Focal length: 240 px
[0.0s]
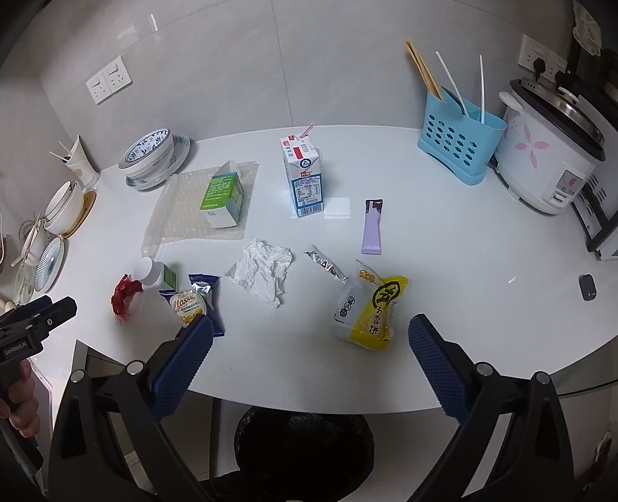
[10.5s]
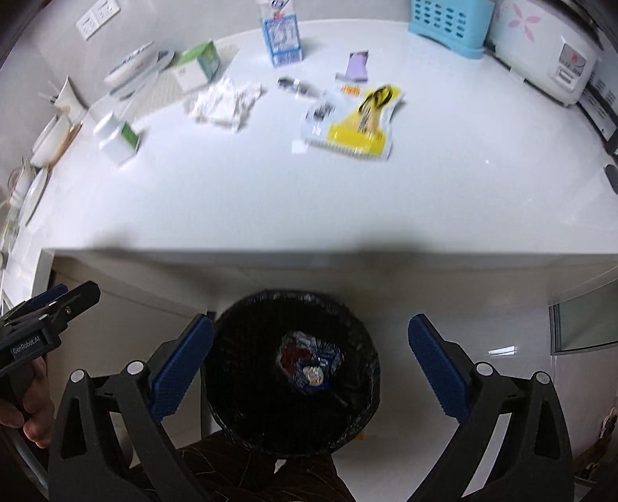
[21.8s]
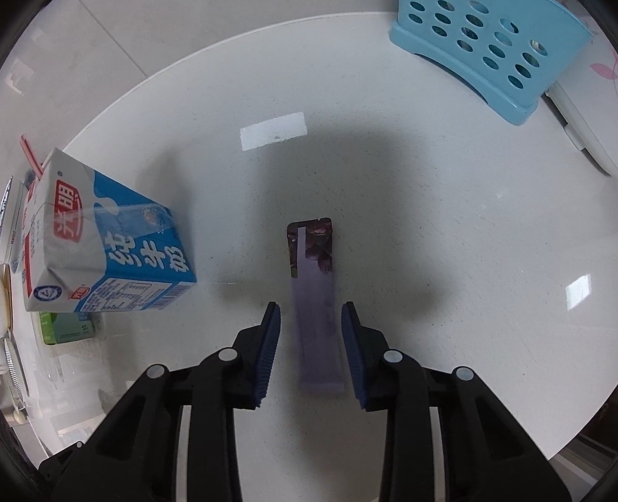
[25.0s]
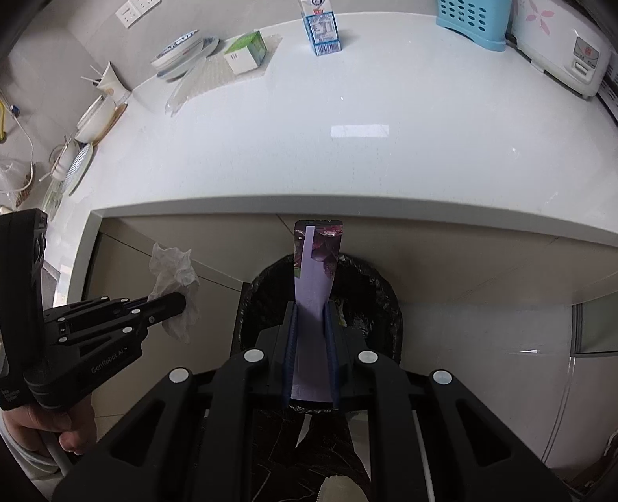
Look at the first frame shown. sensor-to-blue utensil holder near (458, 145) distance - 349 mm
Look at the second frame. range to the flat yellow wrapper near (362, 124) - 178 mm
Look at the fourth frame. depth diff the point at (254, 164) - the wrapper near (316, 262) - 110 mm
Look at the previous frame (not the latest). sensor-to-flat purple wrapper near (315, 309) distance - 131 mm
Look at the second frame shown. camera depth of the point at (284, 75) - 253 mm
